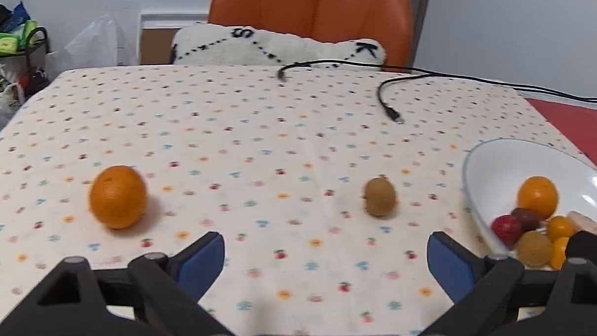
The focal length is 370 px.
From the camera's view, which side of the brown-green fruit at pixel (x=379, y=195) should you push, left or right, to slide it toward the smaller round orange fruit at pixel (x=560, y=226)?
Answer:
Left.
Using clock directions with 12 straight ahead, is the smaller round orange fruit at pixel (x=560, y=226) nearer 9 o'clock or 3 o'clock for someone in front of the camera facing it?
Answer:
9 o'clock.
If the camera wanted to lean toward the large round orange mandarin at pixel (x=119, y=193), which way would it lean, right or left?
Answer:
Left.
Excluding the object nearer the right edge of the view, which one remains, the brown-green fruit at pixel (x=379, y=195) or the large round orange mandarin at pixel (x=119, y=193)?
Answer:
The large round orange mandarin.
